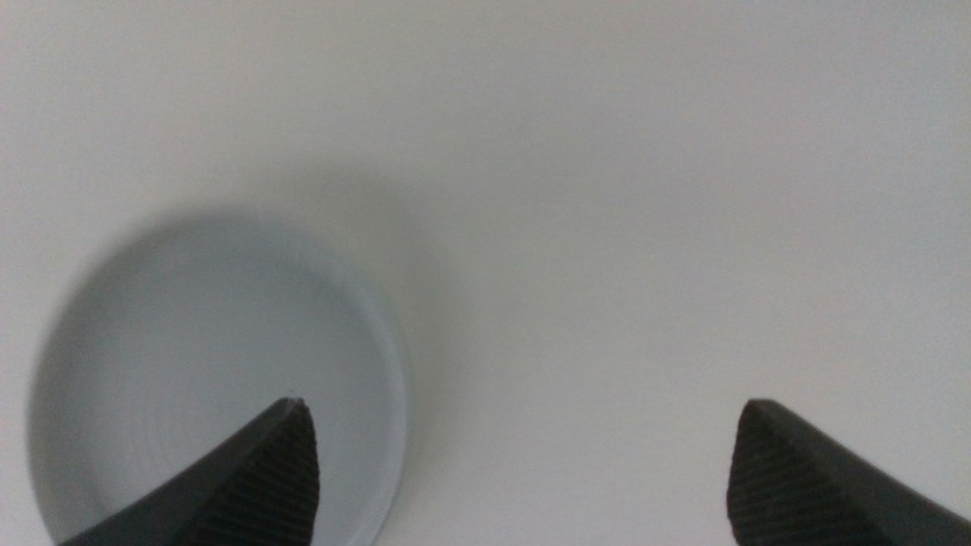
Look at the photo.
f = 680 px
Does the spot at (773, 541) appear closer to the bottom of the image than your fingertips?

Yes.

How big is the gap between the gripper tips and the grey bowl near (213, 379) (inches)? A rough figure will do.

Roughly 10 in.

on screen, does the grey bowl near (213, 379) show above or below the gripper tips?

Above.

